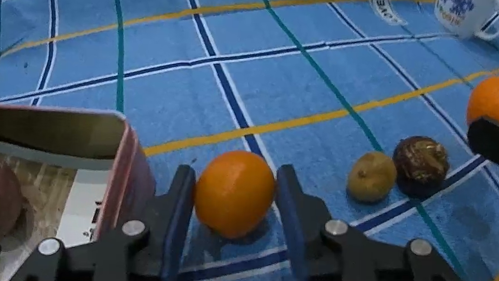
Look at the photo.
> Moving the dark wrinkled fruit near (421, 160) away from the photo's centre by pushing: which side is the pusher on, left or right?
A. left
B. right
A. left
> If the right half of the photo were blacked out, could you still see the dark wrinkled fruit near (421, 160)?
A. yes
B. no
B. no
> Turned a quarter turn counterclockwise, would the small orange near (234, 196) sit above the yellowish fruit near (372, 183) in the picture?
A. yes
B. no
B. no
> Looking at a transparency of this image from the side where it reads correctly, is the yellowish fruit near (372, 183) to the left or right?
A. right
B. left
A. right
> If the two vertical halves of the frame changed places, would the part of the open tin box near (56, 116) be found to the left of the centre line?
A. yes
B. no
B. no
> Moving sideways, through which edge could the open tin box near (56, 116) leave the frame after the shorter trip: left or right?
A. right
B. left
B. left
